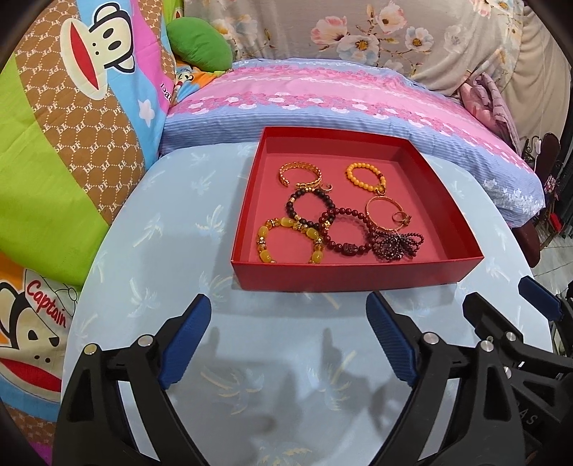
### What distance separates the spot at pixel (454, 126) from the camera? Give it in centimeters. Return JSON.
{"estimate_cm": 47.3}

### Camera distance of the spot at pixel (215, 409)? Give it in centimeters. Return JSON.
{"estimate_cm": 12.5}

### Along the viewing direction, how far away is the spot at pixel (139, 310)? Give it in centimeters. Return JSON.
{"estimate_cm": 17.5}

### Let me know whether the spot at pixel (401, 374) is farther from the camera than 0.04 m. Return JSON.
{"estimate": true}

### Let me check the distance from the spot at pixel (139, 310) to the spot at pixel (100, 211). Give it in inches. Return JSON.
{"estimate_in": 6.8}

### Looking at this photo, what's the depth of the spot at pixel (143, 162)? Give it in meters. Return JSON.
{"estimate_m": 0.324}

